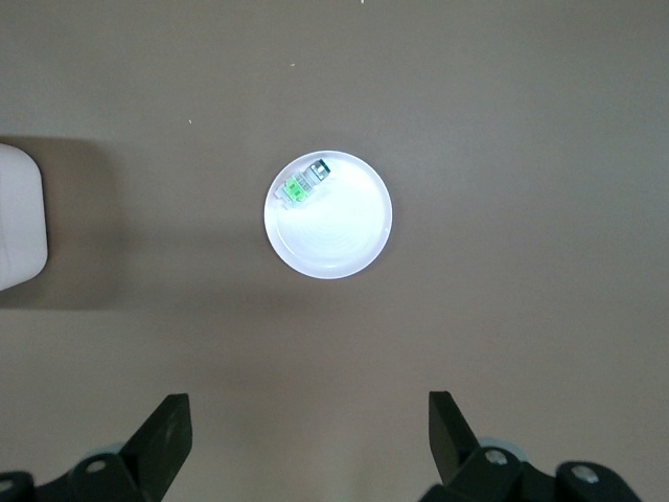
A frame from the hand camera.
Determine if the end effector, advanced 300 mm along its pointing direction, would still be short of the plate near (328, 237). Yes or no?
yes
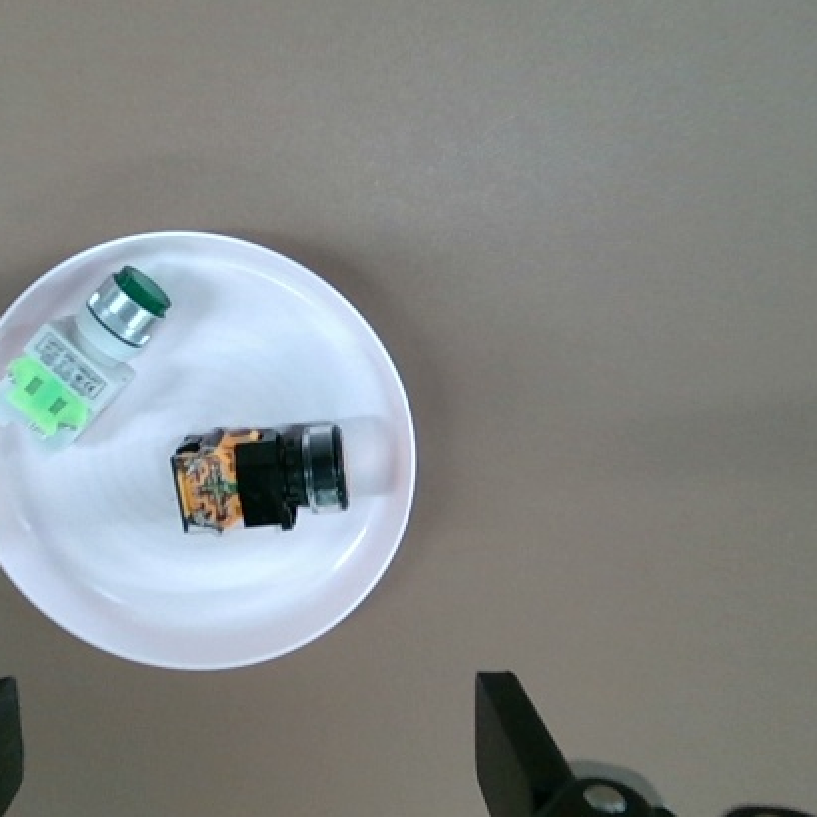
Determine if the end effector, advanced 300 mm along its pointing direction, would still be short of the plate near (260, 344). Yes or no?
no
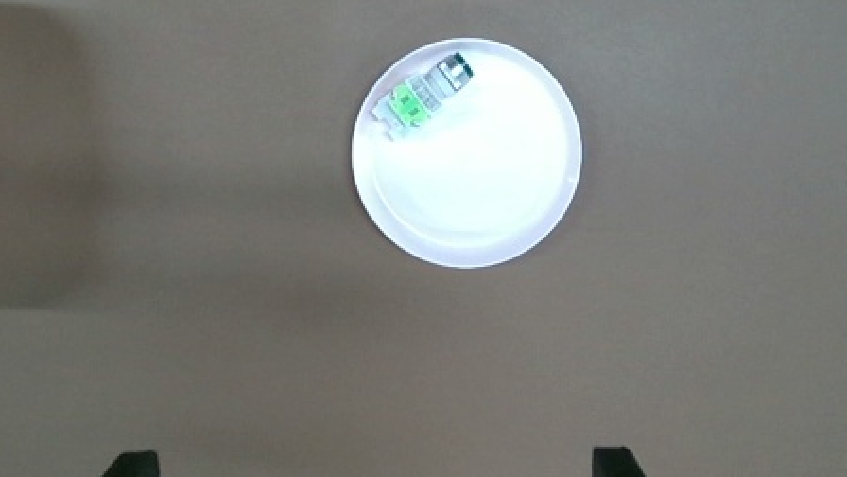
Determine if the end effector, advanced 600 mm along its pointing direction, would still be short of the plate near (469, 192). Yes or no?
no
